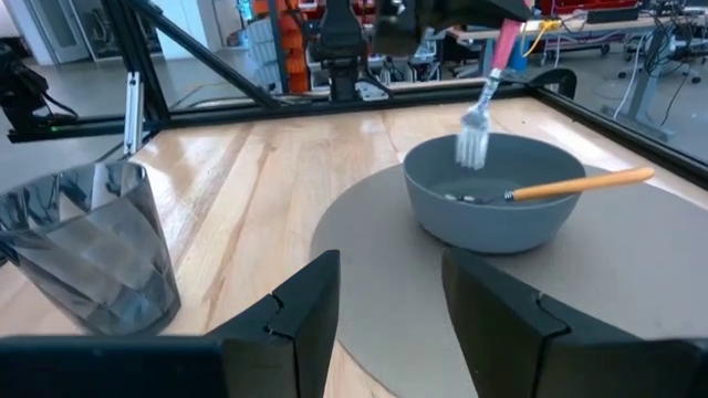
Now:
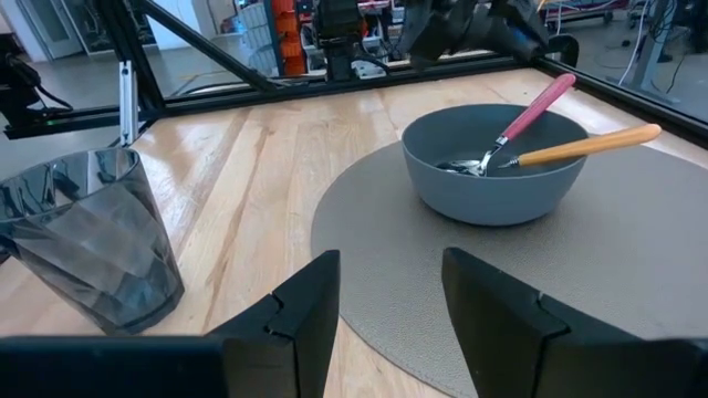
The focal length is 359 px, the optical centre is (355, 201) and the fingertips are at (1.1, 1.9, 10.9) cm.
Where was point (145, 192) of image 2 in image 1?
[149, 205]
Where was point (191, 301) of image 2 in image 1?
[187, 317]
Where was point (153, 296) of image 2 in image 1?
[149, 310]
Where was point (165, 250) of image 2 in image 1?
[165, 264]
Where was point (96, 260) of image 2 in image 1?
[95, 271]
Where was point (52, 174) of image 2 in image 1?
[59, 182]
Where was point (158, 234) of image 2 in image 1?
[159, 248]
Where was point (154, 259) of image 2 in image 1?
[153, 272]
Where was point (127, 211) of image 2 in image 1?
[130, 224]
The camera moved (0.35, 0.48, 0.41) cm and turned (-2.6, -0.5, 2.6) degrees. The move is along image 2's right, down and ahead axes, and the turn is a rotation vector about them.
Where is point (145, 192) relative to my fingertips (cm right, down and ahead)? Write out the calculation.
Match in image 1: (149, 205)
Lens distortion: small
Without the rotation = (149, 205) rotated by (2.6, 0.5, -2.6) degrees = (153, 198)
Parallax in x = 153 - 145 = 8 px, too small to triangulate
Depth by eye ~ 24.0 cm
Right of the camera ~ -14.2 cm
Down from the camera ~ -0.6 cm
Offset = (right, down, depth) - fingertips = (-14.2, -0.6, 24.0) - (1.1, 1.9, 10.9) = (-15.3, -2.5, 13.1) cm
Would the fingertips close on that exact spot? no
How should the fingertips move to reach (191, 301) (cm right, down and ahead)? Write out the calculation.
Match in image 1: (187, 317)
Lens distortion: small
Without the rotation = (187, 317) rotated by (2.6, 0.5, -2.6) degrees = (198, 306)
Parallax in x = 198 - 191 = 7 px, too small to triangulate
Depth by eye ~ 28.0 cm
Right of the camera = (x - centre x) * depth / focal length = (191 - 355) * 28.0 / 359 = -12.8 cm
Down from the camera = (y - centre y) * depth / focal length = (301 - 201) * 28.0 / 359 = 7.8 cm
Offset = (right, down, depth) - fingertips = (-12.8, 7.8, 28.0) - (1.1, 1.9, 10.9) = (-13.9, 5.9, 17.1) cm
Would the fingertips close on that exact spot? no
